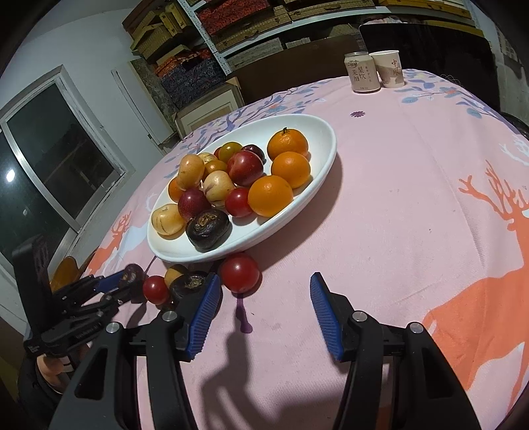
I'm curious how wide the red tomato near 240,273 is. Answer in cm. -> 3.1 cm
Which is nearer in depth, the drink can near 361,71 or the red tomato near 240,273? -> the red tomato
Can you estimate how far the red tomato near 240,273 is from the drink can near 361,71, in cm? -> 42.8 cm
